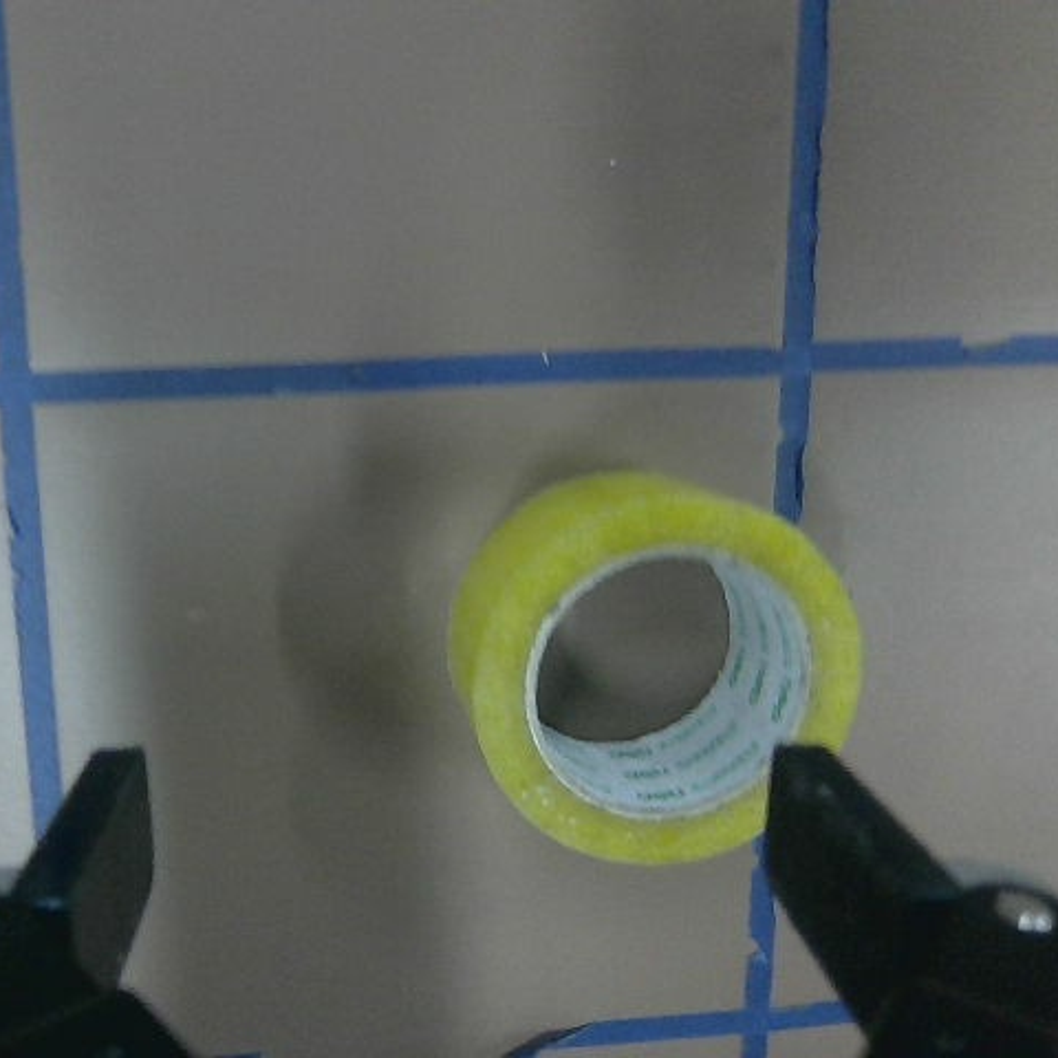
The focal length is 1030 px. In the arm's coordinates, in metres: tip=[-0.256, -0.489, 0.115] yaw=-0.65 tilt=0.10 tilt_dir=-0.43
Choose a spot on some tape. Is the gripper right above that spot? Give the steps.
Tape: pixel (675, 794)
Going straight down, the gripper lands at: (375, 550)
Error right in the picture ≈ 0.087 m
Error up in the picture ≈ -0.071 m
Picture right, in the arm's axes = (cos(yaw), sin(yaw)) = (cos(-0.65), sin(-0.65)) = (0.796, -0.605)
Picture up, in the arm's axes = (-sin(yaw), cos(yaw)) = (0.605, 0.796)
Move = error right * picture right + error up * picture up = 0.087 * (0.796, -0.605) + (-0.071) * (0.605, 0.796) = (0.026, -0.109) m
Target = tip + move = (-0.256, -0.489) + (0.026, -0.109) = (-0.230, -0.598) m
Distance to move = sqrt(0.026^2 + (-0.109)^2) = 0.112 m
Lined up (within 0.02 m)? 0.112 >= 0.02, so no
